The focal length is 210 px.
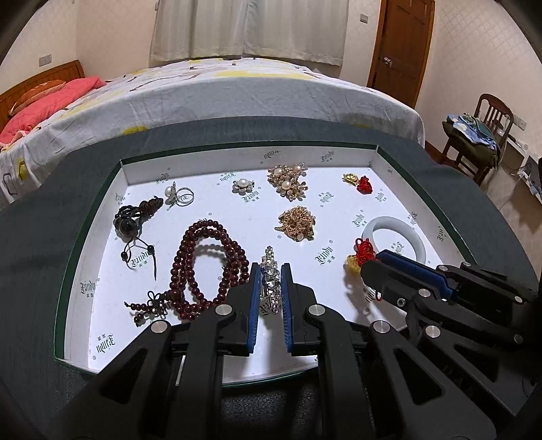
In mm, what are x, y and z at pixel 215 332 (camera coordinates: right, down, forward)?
(-20, 41, 65)

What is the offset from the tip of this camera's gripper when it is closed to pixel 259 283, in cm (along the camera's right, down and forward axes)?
(-0.6, 0.0, -2.3)

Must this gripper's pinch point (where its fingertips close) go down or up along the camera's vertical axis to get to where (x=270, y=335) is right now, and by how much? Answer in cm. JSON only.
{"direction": "down", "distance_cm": 3.8}

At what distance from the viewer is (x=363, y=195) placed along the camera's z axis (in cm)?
21.9

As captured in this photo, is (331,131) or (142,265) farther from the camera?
(331,131)

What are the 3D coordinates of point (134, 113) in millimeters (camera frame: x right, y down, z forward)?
(-320, -245, 364)

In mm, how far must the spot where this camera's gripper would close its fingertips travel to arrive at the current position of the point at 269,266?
7

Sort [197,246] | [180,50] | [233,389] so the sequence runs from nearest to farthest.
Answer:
[233,389] → [197,246] → [180,50]

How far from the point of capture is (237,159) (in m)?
0.22

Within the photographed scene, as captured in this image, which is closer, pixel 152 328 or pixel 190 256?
pixel 152 328

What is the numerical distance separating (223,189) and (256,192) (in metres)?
0.03

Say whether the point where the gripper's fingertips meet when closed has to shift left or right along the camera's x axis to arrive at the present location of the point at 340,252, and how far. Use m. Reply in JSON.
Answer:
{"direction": "right", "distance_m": 0.057}

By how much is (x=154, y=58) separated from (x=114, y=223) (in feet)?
6.12

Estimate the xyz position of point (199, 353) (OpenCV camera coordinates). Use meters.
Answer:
(-0.023, 0.043, 0.054)

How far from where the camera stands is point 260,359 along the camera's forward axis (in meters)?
0.10

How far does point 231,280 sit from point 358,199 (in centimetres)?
16.0

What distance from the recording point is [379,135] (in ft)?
1.42

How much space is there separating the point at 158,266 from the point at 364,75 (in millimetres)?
2307

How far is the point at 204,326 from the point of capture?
6.7cm

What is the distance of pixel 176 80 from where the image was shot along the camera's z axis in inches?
17.01

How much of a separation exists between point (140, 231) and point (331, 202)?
0.18m

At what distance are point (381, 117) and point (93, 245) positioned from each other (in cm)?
64.4

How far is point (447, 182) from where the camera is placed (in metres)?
0.28

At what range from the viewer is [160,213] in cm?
17.8

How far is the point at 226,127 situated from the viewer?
1.208ft

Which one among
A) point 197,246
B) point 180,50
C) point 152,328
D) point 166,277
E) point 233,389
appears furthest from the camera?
point 180,50

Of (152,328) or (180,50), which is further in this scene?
(180,50)
